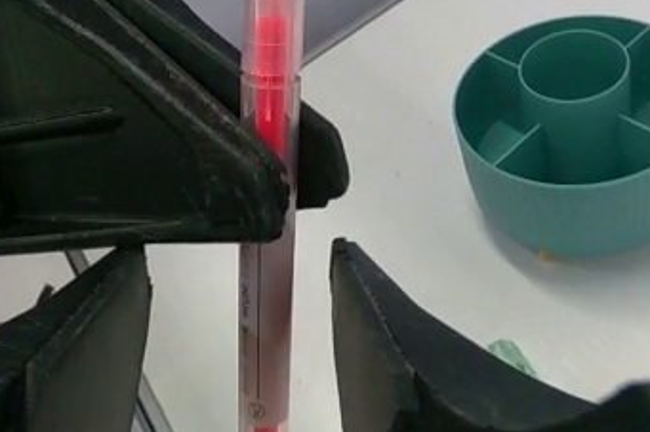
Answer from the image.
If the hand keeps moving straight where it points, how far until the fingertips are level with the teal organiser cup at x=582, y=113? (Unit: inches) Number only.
8.6
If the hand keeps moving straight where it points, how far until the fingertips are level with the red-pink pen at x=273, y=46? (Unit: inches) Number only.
0.7
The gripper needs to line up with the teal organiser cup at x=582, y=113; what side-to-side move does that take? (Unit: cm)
18.6 right
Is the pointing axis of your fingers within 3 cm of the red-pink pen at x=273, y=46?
No
